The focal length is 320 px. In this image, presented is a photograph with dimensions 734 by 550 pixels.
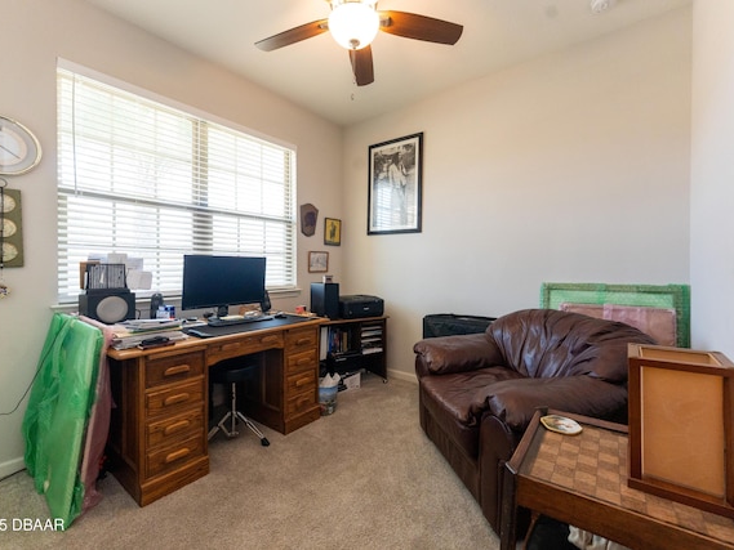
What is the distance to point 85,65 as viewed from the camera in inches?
80.7

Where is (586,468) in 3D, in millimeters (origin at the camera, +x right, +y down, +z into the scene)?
(601, 529, 871)

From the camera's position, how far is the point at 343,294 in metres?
3.97

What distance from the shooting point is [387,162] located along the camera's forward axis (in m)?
3.54

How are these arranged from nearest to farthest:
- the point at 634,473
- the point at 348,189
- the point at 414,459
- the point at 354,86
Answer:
the point at 634,473 < the point at 414,459 < the point at 354,86 < the point at 348,189

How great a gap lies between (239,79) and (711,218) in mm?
3459

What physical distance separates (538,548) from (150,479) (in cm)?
179

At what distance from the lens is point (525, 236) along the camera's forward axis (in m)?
2.70

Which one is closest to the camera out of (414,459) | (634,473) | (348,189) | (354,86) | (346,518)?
(634,473)

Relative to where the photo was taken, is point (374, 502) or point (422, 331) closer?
point (374, 502)

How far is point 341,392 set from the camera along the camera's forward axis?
3.12m

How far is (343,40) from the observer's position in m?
1.63

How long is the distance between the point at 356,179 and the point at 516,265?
6.73ft

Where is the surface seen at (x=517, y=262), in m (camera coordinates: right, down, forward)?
(1.30, -0.11, 2.74)

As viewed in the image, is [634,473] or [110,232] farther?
[110,232]

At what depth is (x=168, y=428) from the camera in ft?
5.69

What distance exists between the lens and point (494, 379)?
6.73ft

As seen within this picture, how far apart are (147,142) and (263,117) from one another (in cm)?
106

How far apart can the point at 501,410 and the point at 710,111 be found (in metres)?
1.92

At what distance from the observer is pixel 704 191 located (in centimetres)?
176

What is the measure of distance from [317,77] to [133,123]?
4.92 feet

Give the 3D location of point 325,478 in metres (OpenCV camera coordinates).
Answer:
(-0.23, 1.16, 1.85)

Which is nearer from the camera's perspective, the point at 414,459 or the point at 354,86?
the point at 414,459
